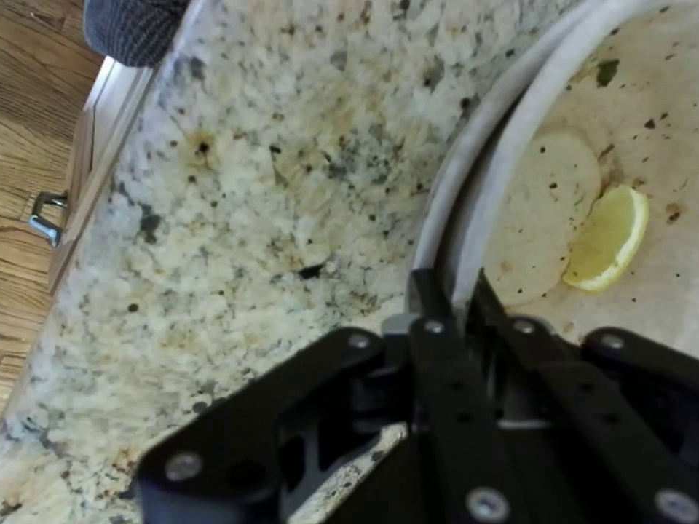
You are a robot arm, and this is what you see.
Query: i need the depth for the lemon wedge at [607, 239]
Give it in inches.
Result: Depth: 10.3 inches.
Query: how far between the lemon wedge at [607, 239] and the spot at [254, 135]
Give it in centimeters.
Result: Roughly 17.8 centimeters.
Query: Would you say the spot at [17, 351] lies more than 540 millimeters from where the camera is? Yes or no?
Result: yes
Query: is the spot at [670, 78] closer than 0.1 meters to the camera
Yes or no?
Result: no
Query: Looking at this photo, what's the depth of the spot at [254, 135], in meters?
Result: The depth is 0.196 meters.
